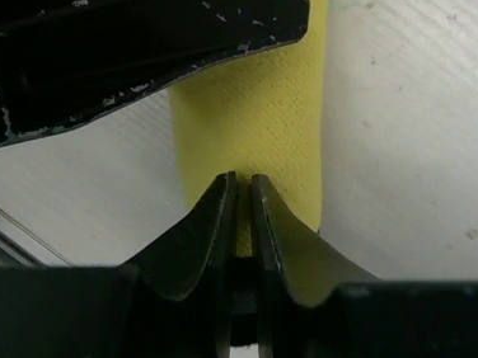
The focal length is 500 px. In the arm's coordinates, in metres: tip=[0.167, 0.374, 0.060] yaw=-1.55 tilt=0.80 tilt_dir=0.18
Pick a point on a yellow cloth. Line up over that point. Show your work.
Yellow cloth: at (245, 114)
Spot straight below the gripper: (242, 186)
Error right in the picture ≈ 0.000 m
Error up in the picture ≈ 0.020 m
Picture right, in the arm's axes = (cos(yaw), sin(yaw)) = (cos(-1.55), sin(-1.55)) = (0.021, -1.000)
Picture up, in the arm's axes = (-sin(yaw), cos(yaw)) = (1.000, 0.021)
Move = error right × picture right + error up × picture up = 0.000 × (0.021, -1.000) + 0.020 × (1.000, 0.021) = (0.020, 0.000) m
Target = tip + move = (0.167, 0.374) + (0.020, 0.000) = (0.187, 0.374) m
Length of the move = √(0.020² + 0.000²) = 0.02000 m
Lined up to begin with (within 0.02 m)? 0.02000 ≥ 0.02, so no
